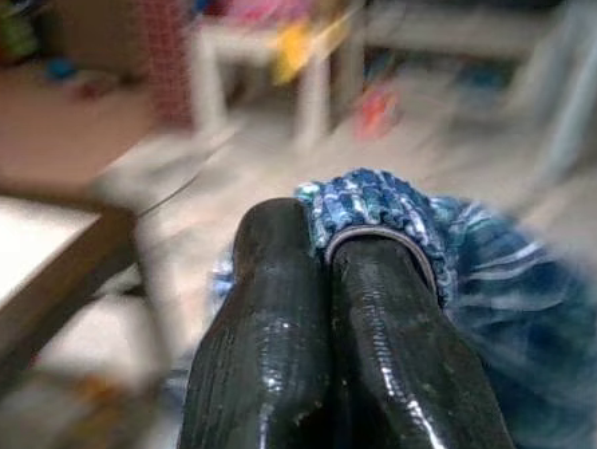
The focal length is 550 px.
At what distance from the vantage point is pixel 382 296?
0.222ft

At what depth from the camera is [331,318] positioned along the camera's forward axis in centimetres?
7.1

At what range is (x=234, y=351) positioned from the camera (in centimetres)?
6.1

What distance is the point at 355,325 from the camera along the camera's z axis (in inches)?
2.59

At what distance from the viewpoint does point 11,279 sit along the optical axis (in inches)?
29.34

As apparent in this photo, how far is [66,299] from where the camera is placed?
73.6 cm

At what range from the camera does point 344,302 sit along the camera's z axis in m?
0.070

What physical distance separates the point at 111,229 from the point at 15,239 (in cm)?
14.5

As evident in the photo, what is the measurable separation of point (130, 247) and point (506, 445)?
0.823 meters

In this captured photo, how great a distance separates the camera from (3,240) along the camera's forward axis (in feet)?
2.667

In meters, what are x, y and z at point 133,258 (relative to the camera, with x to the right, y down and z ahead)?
(-0.256, 0.052, 0.842)

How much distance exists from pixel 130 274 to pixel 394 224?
0.812 meters

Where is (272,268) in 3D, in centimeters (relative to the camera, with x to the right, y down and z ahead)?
(-0.3, 0.6, 7.3)

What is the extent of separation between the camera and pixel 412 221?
0.086 meters

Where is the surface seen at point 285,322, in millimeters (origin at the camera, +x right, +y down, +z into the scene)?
(-1, 11, 64)
